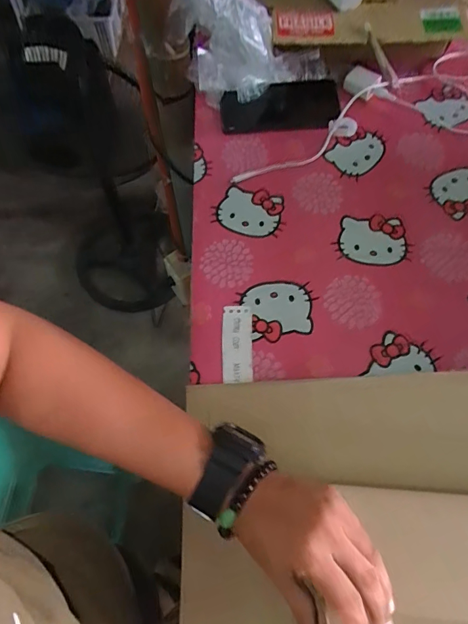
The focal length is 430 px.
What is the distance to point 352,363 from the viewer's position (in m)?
0.449

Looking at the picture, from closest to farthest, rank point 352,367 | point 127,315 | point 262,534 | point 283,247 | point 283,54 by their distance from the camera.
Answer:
point 262,534 → point 352,367 → point 283,247 → point 283,54 → point 127,315

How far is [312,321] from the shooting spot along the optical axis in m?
0.476

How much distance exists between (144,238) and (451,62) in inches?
39.87

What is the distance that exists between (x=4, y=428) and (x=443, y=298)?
0.674m

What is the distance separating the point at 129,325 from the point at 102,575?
42.75 inches

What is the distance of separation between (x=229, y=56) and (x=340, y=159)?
0.198 m

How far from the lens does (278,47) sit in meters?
0.605

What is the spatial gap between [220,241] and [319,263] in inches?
4.75

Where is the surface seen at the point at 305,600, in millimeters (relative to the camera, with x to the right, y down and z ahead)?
(49, 197, 282)

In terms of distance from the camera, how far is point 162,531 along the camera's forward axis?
1.119 metres

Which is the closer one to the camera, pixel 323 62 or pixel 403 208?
pixel 403 208

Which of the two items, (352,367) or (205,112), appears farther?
(205,112)

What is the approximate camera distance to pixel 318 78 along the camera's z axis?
2.112 ft

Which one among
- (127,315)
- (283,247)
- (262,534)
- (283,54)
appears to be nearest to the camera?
(262,534)

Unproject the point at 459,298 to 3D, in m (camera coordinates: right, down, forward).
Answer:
(0.250, -0.014, 0.481)

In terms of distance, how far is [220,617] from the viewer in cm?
35.3

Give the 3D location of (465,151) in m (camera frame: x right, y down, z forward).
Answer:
(0.306, -0.211, 0.588)

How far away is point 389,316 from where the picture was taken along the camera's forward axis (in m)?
0.471

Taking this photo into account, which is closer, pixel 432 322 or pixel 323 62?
pixel 432 322

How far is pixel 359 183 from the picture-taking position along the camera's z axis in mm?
570

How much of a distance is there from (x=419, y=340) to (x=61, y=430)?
35.9cm

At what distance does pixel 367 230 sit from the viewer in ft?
1.735
